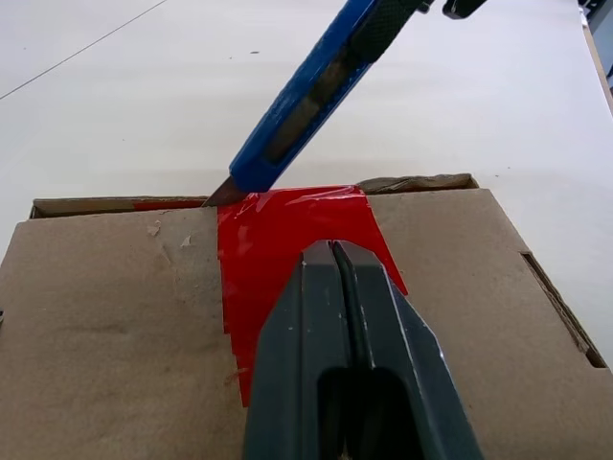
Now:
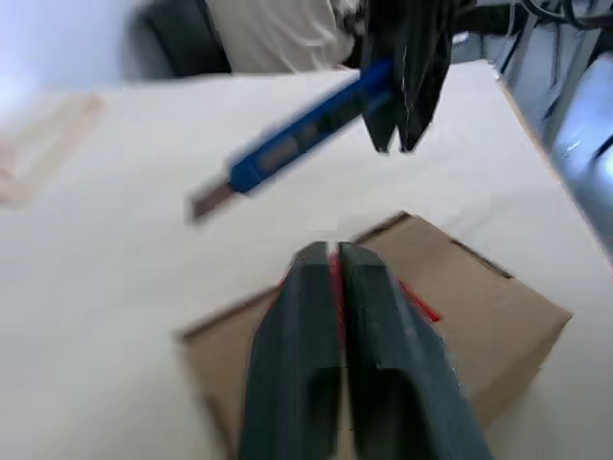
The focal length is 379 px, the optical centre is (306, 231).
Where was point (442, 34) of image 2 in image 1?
moved
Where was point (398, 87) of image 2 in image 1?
moved
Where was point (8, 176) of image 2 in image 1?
out of view
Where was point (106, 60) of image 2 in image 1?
out of view
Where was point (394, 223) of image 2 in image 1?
moved
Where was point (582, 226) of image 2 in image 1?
out of view
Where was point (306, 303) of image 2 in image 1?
on the gripper
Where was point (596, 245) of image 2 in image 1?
out of view
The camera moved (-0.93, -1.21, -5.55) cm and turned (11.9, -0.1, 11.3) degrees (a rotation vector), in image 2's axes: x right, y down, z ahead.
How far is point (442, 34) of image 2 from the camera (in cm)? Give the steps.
In image 1: it moved, so can't triangulate
Estimated depth: about 15.4 cm
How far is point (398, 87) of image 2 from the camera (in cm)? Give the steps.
In image 1: it moved, so can't triangulate
Estimated depth: about 14.7 cm
